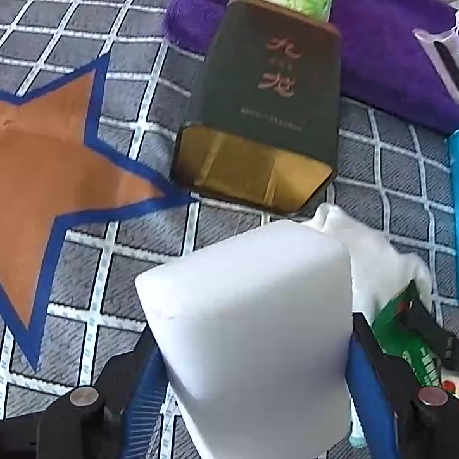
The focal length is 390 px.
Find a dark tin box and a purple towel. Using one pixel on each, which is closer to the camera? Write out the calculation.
Dark tin box: at (264, 119), depth ~ 18.1 cm
Purple towel: at (378, 37), depth ~ 34.6 cm
Comparison: 18.1 < 34.6
Closer: dark tin box
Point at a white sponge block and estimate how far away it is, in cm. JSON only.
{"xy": [257, 353], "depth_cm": 8.9}
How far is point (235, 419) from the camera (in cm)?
9.3
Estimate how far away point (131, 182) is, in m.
0.213
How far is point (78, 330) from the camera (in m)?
0.172
